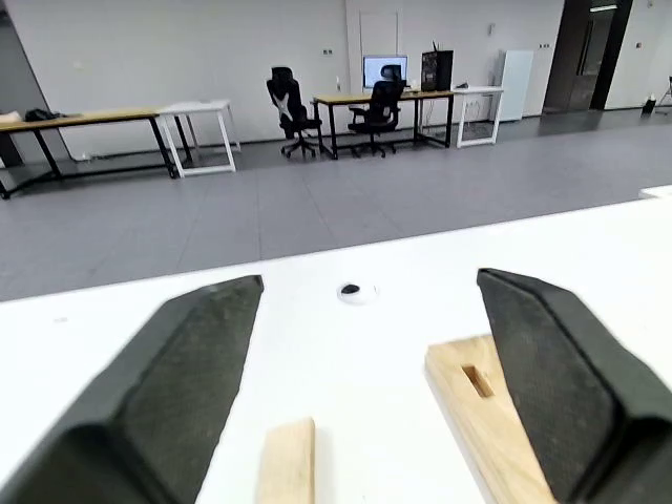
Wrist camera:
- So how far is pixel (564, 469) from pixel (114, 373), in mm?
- 83 millimeters
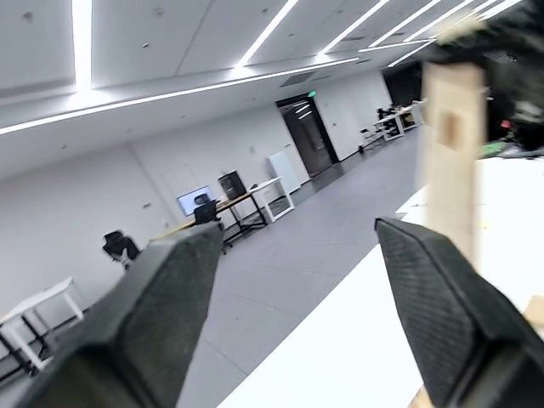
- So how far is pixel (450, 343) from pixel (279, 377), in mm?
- 469 millimeters
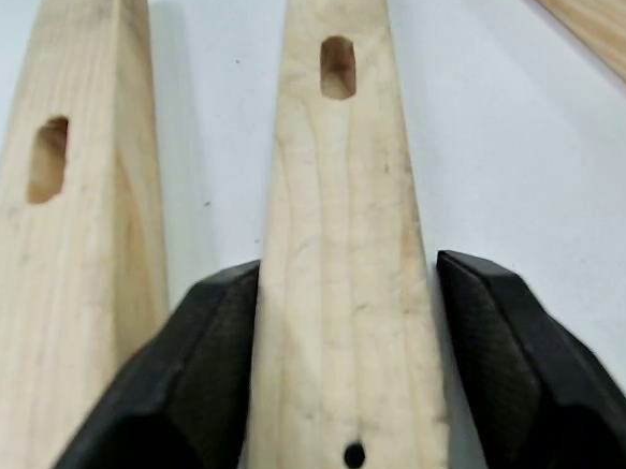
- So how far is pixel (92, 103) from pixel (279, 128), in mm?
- 61 millimeters
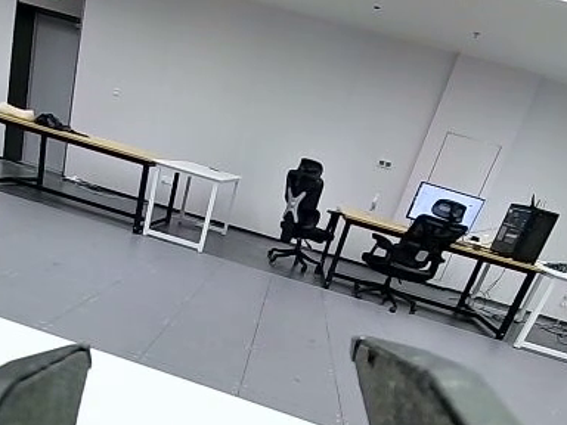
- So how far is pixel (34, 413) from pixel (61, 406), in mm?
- 13 millimeters
